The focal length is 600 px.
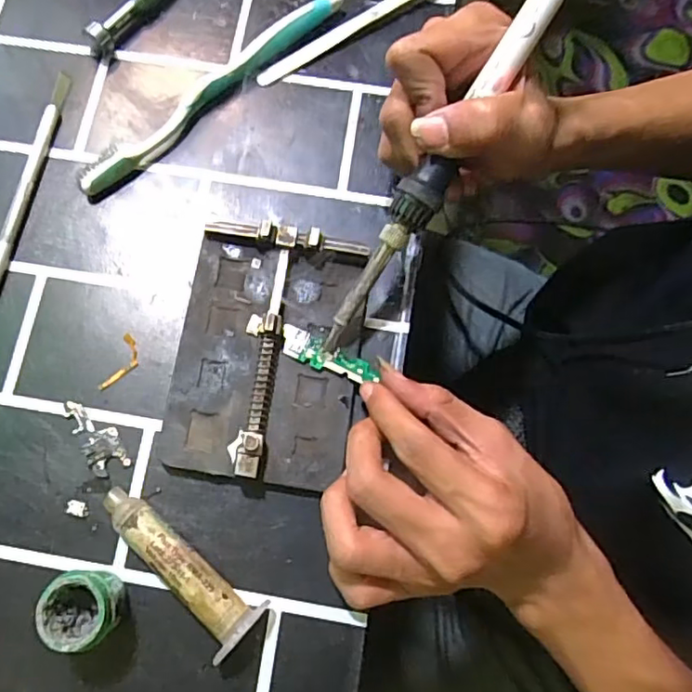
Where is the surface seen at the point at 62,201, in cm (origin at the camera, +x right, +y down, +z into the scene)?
(-15.8, -8.1, 31.6)

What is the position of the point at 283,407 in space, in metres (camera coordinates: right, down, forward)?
(-0.031, 0.030, 0.287)

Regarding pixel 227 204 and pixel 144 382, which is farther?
pixel 227 204

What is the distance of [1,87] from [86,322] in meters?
0.160

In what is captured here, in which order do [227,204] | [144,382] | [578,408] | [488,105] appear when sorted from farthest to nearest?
[578,408], [227,204], [144,382], [488,105]

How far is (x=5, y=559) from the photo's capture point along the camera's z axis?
0.864 ft

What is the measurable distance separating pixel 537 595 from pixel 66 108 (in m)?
0.360

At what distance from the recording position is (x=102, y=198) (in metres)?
0.315

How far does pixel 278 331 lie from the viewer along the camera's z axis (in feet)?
0.947

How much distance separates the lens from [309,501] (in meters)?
0.284

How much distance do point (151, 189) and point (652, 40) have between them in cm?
141.6

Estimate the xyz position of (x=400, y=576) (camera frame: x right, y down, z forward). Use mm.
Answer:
(22, 97, 256)

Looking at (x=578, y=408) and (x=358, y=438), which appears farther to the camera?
(x=578, y=408)

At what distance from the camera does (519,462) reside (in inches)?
11.08

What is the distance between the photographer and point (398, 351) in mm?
310

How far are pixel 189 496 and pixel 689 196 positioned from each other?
0.379 metres

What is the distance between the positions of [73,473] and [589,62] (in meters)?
1.415

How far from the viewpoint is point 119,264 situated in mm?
308

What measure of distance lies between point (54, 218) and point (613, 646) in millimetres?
356

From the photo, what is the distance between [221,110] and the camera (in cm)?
33.6

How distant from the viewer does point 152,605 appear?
0.265 meters

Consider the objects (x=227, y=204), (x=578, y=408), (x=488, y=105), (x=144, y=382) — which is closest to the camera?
(x=488, y=105)

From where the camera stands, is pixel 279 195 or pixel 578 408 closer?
pixel 279 195
